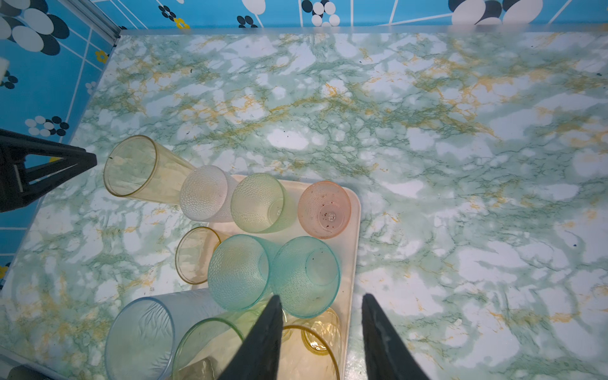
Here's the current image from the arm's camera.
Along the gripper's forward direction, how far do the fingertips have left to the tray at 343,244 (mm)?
205 millimetres.
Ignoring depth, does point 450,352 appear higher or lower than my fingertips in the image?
Lower.
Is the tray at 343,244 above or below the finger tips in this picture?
Above.
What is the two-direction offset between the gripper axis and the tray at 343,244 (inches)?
Right by 1.6 inches and down by 5.9 inches.
